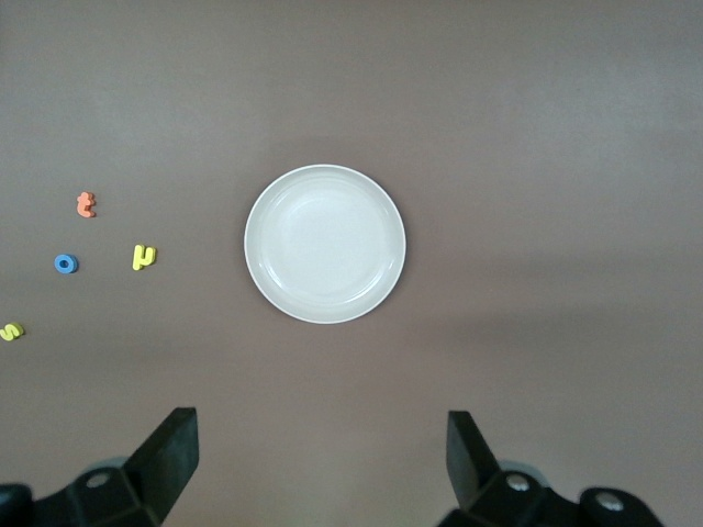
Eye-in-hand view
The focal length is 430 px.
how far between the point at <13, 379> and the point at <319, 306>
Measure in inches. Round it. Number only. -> 17
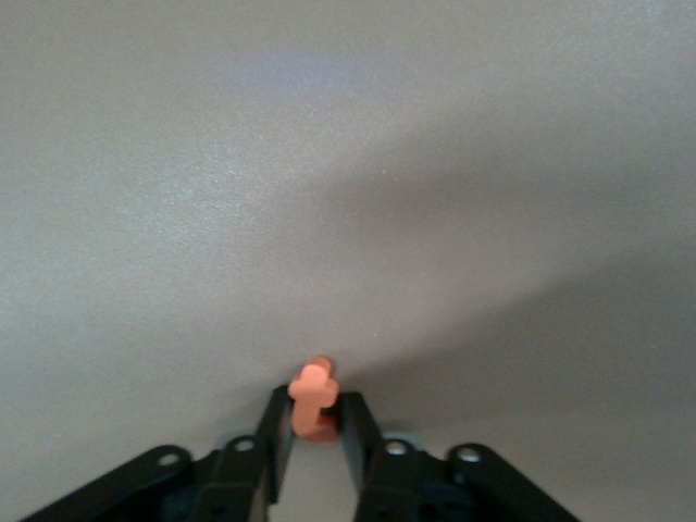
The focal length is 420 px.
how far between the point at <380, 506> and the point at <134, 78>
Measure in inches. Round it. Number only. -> 6
